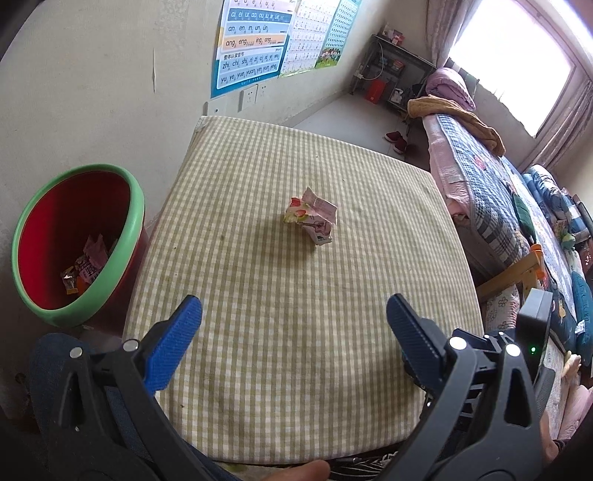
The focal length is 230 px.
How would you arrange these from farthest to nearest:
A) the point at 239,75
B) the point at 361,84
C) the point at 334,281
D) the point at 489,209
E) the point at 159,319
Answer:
the point at 361,84, the point at 239,75, the point at 489,209, the point at 334,281, the point at 159,319

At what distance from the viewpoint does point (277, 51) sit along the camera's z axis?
664mm

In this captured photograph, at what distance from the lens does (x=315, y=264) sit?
0.916 ft

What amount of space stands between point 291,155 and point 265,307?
267 millimetres

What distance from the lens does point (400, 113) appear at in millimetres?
2020

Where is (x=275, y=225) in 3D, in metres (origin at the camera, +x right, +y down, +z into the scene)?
(-0.026, -0.009, 0.296)

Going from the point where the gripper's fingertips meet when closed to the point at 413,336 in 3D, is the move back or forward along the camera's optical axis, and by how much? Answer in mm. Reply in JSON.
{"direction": "back", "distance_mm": 52}

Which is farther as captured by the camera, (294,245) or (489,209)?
(489,209)

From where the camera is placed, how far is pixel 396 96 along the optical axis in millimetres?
1919

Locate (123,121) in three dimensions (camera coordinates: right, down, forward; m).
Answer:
(-0.366, -0.237, 0.341)

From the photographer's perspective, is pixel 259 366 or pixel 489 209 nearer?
pixel 259 366

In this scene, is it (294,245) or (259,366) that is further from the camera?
(294,245)

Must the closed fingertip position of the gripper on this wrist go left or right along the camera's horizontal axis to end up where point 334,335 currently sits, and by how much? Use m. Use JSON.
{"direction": "right", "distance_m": 0.043}

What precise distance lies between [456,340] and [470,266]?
0.696 metres

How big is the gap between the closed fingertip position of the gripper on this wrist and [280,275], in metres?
0.130

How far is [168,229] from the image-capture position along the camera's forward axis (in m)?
0.251

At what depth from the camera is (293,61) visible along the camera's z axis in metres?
0.807

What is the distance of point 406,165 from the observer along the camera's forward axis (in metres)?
0.489

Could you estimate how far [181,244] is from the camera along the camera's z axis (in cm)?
24.6

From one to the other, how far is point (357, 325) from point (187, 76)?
0.630m

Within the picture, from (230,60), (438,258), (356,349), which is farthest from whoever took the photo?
(230,60)

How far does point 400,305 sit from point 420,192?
0.428 m

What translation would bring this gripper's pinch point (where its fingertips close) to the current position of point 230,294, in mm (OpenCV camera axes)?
(-69, 33, 101)

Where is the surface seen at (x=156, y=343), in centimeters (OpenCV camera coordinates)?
(-5.2, 4.2, 6.6)

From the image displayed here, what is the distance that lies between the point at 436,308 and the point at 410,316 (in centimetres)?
27.2

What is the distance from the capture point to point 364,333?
0.797ft

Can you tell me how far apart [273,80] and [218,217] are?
2.589 ft
